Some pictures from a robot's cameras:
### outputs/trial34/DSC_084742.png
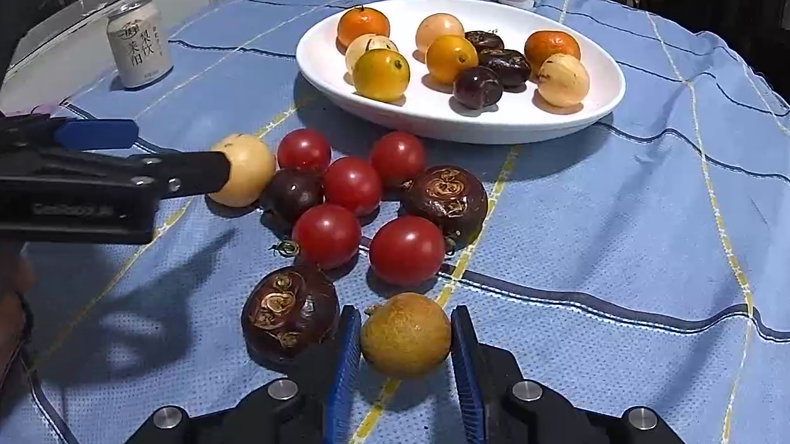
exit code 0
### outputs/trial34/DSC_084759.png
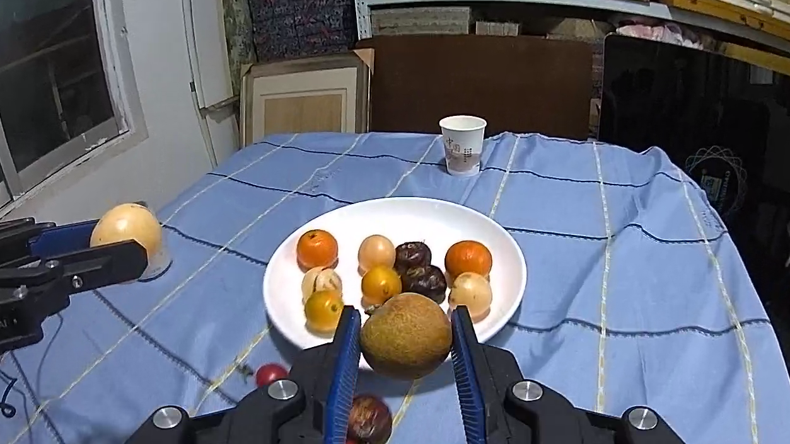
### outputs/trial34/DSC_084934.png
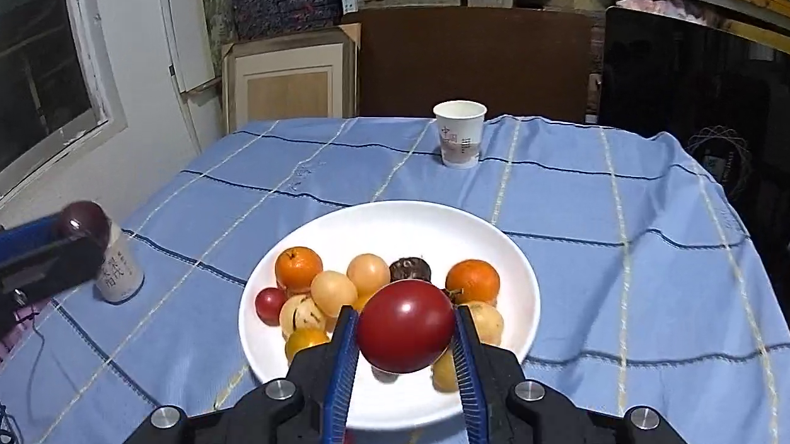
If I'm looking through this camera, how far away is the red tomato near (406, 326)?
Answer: 10.9 cm.
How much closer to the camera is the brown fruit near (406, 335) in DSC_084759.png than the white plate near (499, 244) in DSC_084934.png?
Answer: 25.9 cm.
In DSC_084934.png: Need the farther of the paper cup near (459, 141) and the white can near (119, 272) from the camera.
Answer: The paper cup.
